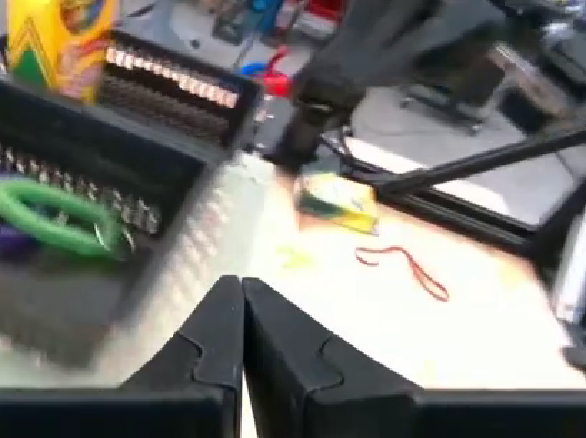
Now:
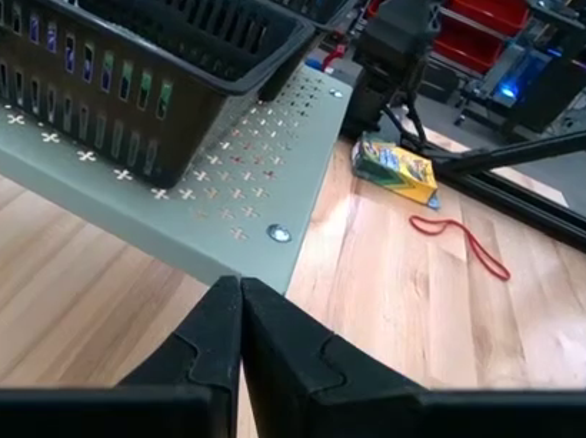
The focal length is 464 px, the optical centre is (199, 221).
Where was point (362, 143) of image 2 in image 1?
[302, 178]
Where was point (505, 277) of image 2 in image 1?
[445, 298]
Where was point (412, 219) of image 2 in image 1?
[356, 251]
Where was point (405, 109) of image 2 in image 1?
[344, 129]
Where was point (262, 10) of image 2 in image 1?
[168, 151]
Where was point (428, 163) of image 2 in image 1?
[367, 189]
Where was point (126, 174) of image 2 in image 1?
[48, 355]
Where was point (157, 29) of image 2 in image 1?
[72, 165]
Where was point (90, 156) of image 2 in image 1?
[11, 339]
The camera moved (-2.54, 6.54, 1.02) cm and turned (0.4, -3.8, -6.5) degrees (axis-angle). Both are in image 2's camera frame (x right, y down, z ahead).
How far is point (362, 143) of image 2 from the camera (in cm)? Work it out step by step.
In image 1: (302, 178)
Lens distortion: small
Corrected for the turn = (302, 178) rotated by (-0.4, 3.8, 6.5) degrees = (339, 194)
Shift in y = 194 − 143 = 51 px
Pixels from centre = 194 − 221 = -27 px
Depth = (focal length × move down − pixels from centre × move ahead) / shift = (464 × 6.54 − (-27) × 1.02) / 51 = (3034.56 − (-27.54)) / 51 = 3062.1 / 51 = 60.0 cm
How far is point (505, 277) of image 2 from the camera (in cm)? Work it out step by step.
In image 1: (445, 298)
Lens distortion: small
Corrected for the turn = (445, 298) rotated by (-0.4, 3.8, 6.5) degrees = (475, 335)
Shift in y = 335 − 277 = 58 px
Pixels from centre = 335 − 221 = 114 px
Depth = (focal length × move down − pixels from centre × move ahead) / shift = (464 × 6.54 − 114 × 1.02) / 58 = (3034.56 − 116.28) / 58 = 2918.28 / 58 = 50.3 cm
